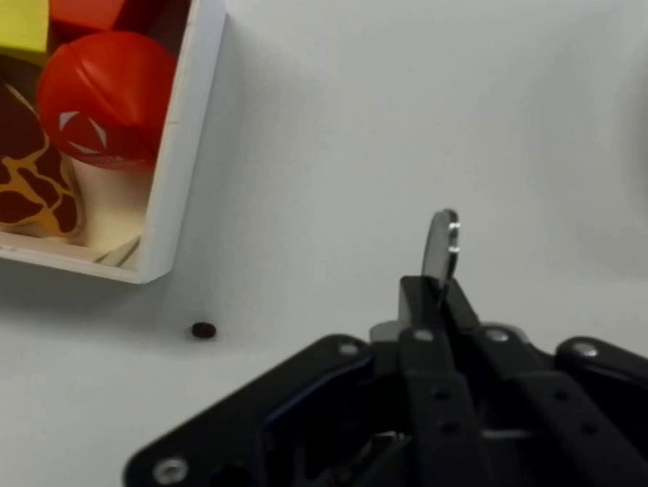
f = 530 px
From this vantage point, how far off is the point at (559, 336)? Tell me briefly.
From the lens, the point at (559, 336) is about 288mm away.

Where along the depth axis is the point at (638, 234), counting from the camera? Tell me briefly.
The z-distance from the camera to the point at (638, 234) is 291mm.

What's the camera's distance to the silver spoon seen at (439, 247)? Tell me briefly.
The silver spoon seen at (439, 247) has a depth from the camera of 161mm.

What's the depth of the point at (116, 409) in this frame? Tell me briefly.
The distance between the lens and the point at (116, 409) is 263mm.

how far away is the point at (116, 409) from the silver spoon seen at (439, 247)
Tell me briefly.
As the crow flies, the silver spoon seen at (439, 247) to the point at (116, 409) is 190mm.

